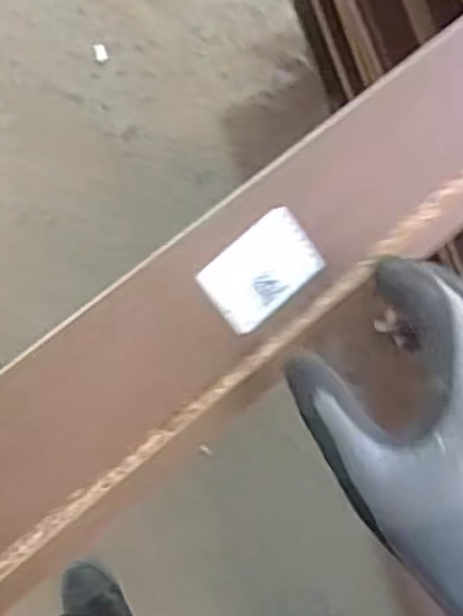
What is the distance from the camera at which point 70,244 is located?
59.62 inches

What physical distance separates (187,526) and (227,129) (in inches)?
31.30

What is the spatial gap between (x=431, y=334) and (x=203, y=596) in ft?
3.813

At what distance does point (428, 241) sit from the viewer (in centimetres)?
46.0

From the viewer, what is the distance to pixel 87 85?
164.7 cm

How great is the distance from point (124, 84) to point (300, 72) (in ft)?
1.190

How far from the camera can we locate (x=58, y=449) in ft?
1.251

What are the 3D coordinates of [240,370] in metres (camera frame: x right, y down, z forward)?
(0.004, 0.033, 0.418)

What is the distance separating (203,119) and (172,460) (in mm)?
704

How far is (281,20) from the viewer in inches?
65.39

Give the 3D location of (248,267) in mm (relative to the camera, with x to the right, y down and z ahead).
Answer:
(8, -21, 415)

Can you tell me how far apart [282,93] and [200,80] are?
0.174 meters

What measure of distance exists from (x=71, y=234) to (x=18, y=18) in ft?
1.646

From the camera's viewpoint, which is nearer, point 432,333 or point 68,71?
point 432,333

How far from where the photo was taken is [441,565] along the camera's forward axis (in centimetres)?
35.5

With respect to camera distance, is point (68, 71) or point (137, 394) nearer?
point (137, 394)

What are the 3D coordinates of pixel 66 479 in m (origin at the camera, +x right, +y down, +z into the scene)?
(-0.082, 0.085, 0.382)

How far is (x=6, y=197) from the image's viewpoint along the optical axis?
5.084 feet

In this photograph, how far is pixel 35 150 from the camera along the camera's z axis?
159.2 cm

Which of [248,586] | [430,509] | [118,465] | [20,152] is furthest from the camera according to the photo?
[20,152]

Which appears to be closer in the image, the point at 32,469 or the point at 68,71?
the point at 32,469

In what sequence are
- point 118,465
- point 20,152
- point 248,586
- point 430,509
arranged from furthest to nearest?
1. point 20,152
2. point 248,586
3. point 118,465
4. point 430,509

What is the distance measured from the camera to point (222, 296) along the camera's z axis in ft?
1.342
